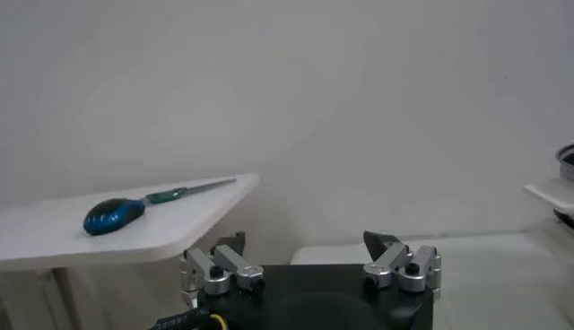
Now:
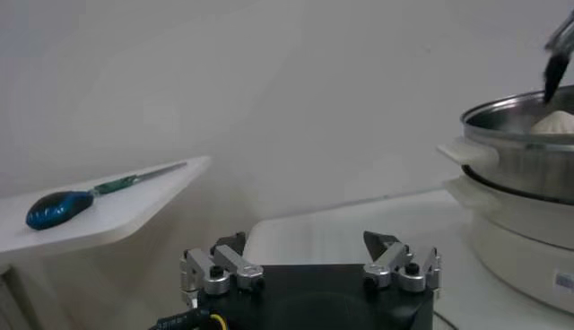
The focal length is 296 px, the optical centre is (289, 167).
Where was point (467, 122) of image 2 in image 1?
[564, 160]
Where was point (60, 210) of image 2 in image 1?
[114, 217]
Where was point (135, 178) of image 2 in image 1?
[186, 190]
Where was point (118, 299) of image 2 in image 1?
[153, 308]
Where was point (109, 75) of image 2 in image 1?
[171, 89]
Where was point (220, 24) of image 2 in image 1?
[281, 44]
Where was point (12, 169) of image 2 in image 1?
[76, 171]
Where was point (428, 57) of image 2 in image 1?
[504, 85]
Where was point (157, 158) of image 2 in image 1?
[206, 172]
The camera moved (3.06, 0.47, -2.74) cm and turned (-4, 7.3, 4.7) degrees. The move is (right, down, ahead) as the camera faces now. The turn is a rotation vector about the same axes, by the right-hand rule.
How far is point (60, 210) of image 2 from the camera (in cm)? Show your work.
Match in image 1: (114, 217)
Lens distortion: small
Corrected for the turn = (114, 217) rotated by (4, -7.3, -4.7) degrees = (66, 216)
Disparity in x = 66 - 60 = 6 px, too small to triangulate
Estimated depth ≈ 40.3 cm
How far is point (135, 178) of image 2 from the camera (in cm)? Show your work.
Match in image 1: (186, 190)
Lens distortion: small
Corrected for the turn = (186, 190) rotated by (4, -7.3, -4.7) degrees = (144, 180)
Disparity in x = 144 - 135 = 9 px, too small to triangulate
Estimated depth ≈ 58.1 cm
